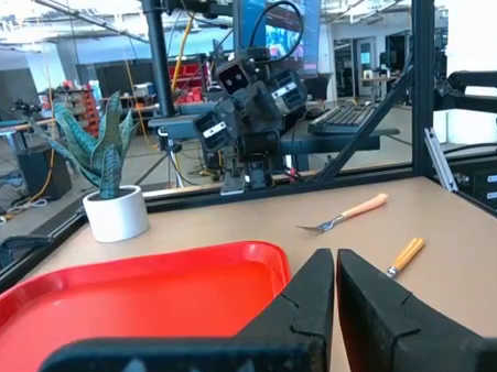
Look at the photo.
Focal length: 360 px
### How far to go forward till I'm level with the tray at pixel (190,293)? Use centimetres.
29.9 cm

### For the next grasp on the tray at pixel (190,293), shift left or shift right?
Left

